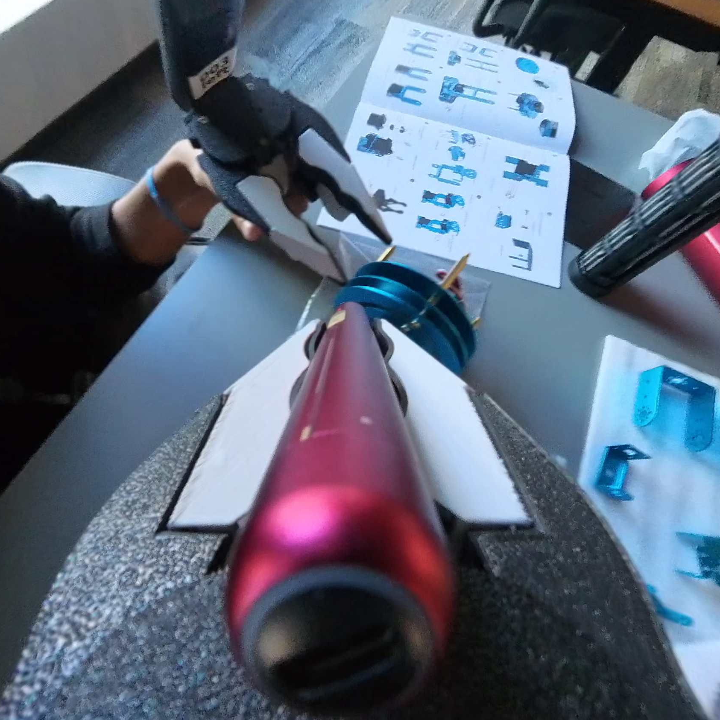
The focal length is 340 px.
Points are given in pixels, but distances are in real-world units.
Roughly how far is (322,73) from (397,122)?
1.544 meters

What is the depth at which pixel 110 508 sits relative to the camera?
65 mm

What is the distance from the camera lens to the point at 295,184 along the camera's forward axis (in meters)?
0.286

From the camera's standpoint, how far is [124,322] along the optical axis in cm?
47.2

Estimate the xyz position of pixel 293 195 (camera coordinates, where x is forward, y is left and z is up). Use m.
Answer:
(0.293, 0.057, 0.141)

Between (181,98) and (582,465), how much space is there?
44.8cm

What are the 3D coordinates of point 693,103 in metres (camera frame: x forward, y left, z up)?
(1.781, -1.702, 1.308)

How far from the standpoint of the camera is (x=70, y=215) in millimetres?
378

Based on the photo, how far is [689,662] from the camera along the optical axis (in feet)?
0.892

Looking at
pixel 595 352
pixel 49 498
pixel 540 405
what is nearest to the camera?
pixel 49 498

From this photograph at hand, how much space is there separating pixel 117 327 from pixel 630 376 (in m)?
0.628

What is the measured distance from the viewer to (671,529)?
31.7 cm

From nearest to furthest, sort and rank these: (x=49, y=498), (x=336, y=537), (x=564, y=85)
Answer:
(x=336, y=537), (x=49, y=498), (x=564, y=85)

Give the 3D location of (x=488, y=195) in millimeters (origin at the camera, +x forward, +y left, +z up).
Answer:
(429, -159, 204)

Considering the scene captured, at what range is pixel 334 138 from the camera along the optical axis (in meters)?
0.260

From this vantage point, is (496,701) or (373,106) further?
(373,106)

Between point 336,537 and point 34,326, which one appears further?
point 34,326

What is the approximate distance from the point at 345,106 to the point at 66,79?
1487mm

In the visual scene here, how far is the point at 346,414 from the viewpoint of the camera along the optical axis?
61 millimetres

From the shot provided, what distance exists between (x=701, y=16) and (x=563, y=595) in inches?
43.83

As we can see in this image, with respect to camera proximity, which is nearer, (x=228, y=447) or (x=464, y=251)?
(x=228, y=447)

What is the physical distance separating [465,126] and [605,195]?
20.3 centimetres

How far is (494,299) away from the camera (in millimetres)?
384
